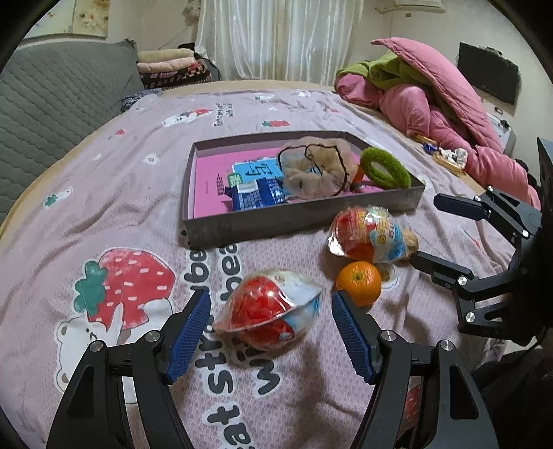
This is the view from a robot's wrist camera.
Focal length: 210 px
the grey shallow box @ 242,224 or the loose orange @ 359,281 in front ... loose orange
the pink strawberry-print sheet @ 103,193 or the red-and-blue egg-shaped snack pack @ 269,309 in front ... red-and-blue egg-shaped snack pack
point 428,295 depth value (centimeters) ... 16.5
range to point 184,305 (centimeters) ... 15.1
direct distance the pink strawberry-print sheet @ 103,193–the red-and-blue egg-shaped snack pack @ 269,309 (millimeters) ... 314
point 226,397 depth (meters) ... 0.108
